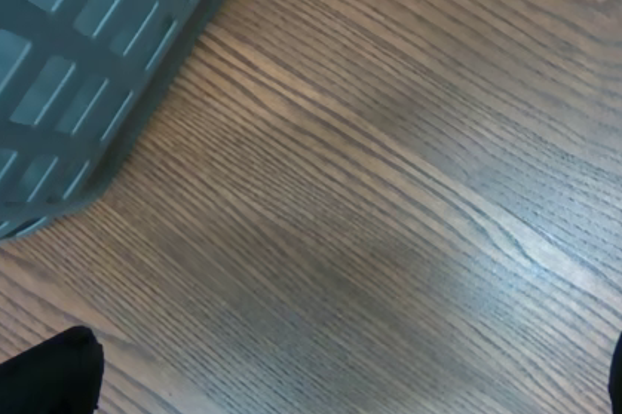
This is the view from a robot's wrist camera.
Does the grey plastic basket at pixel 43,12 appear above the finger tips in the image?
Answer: Yes.
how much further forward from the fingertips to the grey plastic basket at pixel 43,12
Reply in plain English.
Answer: Looks like 7.7 cm.
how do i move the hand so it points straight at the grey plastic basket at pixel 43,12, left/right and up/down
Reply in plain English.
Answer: Move 8.9 cm to the left and 5.6 cm up.
